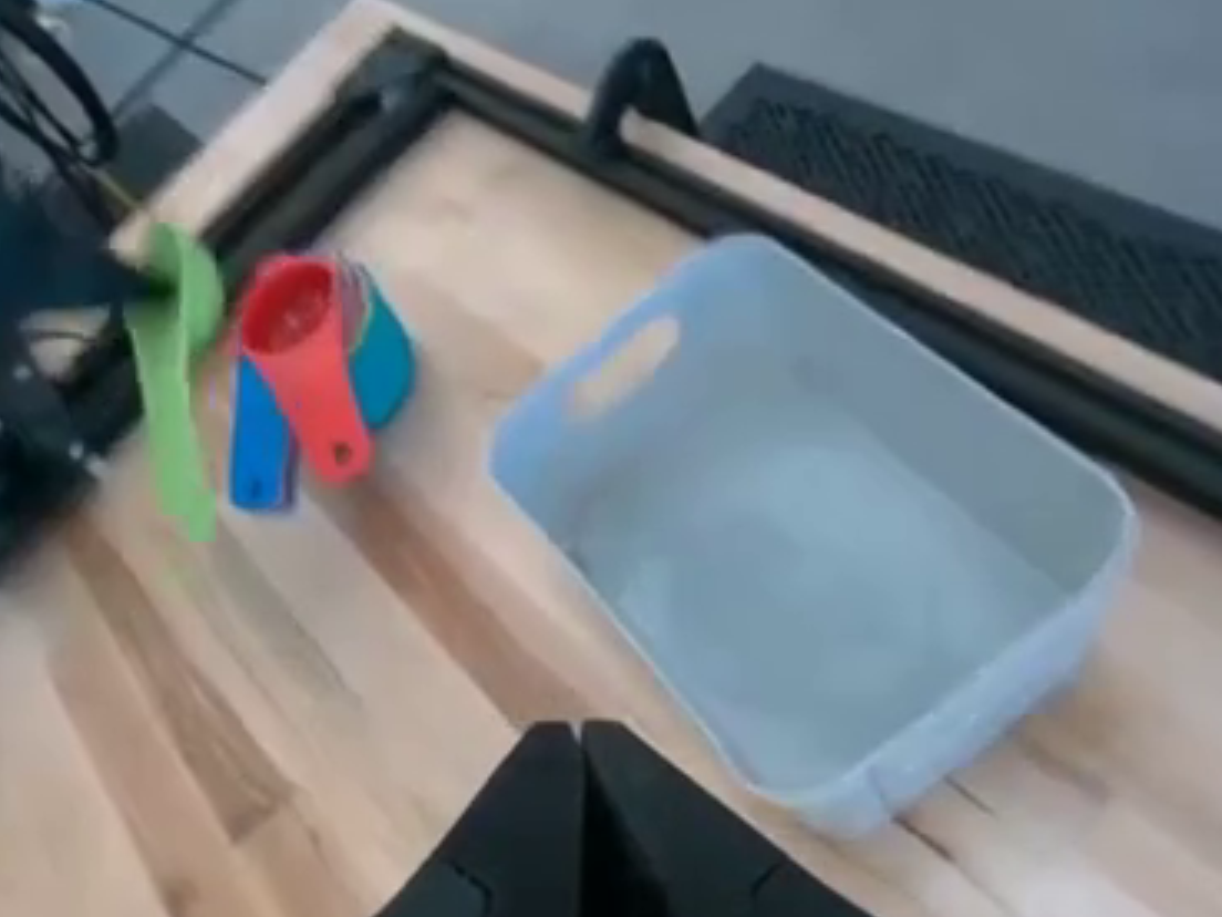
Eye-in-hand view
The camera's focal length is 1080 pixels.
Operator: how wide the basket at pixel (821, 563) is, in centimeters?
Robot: 20.3 centimeters
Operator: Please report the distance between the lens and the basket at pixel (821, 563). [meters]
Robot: 0.420 meters
